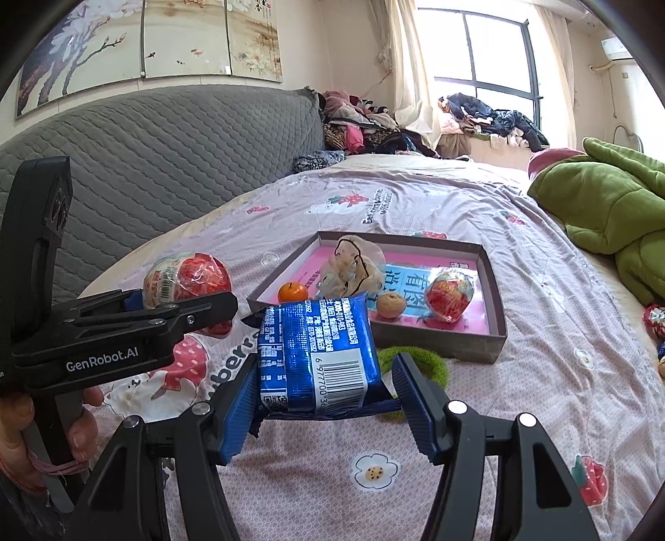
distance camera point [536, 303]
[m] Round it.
The distance from the camera to point [536, 303] is 0.27 m.
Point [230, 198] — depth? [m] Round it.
Point [230, 198] is at a depth of 0.95 m.
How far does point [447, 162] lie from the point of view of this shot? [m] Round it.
Along the camera's viewing axis, point [447, 162] is 1.26 m out.
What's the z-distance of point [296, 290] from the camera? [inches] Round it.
The distance from the camera to point [296, 290] is 12 in.
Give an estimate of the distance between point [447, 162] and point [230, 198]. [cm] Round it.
The 3D distance between point [447, 162] and point [230, 198] comes to 121 cm.
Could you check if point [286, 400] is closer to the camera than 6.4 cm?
no
